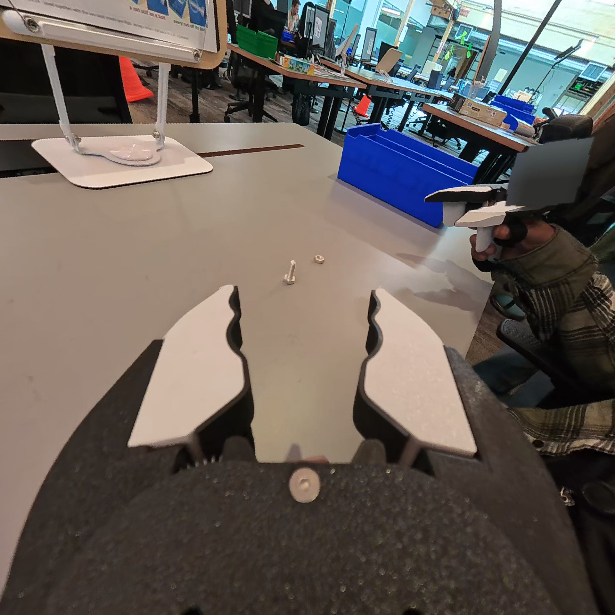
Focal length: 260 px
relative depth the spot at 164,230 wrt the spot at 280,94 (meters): -4.231
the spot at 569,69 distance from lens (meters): 4.178
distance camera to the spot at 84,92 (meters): 0.917
